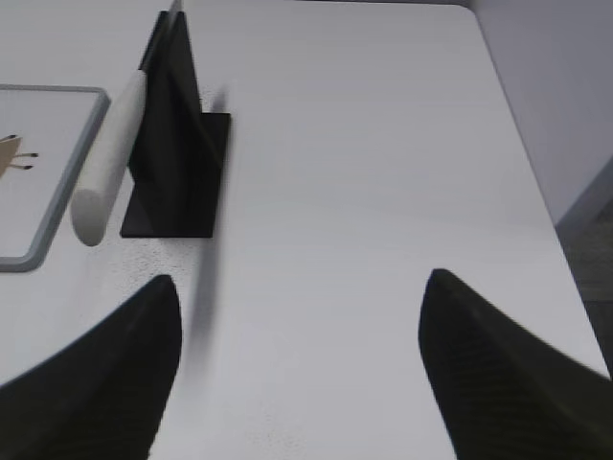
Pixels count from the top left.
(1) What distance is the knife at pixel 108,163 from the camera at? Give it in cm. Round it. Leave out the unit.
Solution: 27
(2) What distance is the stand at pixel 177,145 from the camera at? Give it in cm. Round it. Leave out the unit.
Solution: 40
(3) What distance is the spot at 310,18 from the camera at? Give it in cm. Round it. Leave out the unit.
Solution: 62
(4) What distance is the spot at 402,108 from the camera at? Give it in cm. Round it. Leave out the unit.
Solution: 52
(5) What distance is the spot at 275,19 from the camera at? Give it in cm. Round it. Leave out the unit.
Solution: 61
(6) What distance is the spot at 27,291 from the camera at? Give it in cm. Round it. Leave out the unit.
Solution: 38
